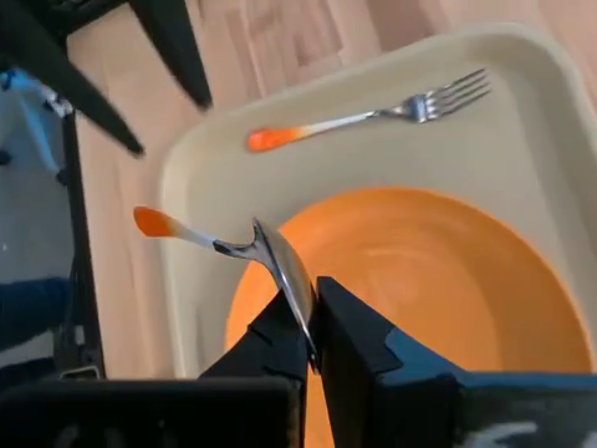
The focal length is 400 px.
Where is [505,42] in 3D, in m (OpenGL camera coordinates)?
(0.164, 0.144, -0.329)

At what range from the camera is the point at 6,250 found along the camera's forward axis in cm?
159.9

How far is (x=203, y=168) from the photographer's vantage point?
1.299ft

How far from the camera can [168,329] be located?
0.380 m

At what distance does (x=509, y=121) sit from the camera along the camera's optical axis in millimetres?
320

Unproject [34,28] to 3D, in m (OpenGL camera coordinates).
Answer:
(-0.069, 0.051, -0.101)

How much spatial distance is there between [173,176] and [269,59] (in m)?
0.150

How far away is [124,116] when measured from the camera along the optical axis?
442mm

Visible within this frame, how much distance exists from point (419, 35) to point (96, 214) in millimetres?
370

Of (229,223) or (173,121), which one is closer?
(229,223)

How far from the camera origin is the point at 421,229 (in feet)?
1.035

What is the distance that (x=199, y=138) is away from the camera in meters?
0.397

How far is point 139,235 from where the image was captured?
409 millimetres

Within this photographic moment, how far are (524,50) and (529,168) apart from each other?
0.095 metres

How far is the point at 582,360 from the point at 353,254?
0.162 meters

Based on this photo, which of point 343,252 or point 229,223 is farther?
point 229,223

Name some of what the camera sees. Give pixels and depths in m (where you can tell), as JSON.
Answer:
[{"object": "spoon", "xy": [230, 247]}, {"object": "fork", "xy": [366, 118], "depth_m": 0.355}]

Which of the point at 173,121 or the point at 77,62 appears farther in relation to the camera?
the point at 77,62
